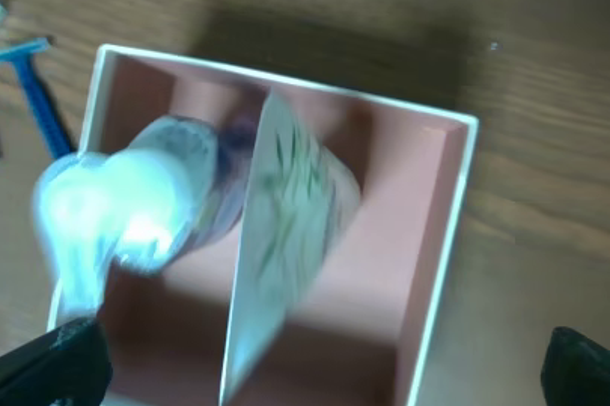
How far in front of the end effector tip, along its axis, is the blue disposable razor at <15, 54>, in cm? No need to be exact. 28 centimetres
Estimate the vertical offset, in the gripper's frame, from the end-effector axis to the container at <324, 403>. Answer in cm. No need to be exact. Down by 18 centimetres
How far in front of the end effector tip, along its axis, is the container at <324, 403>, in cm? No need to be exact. 15 centimetres
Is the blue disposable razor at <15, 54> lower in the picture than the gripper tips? No
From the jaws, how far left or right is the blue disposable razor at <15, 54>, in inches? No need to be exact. Left by 9 inches
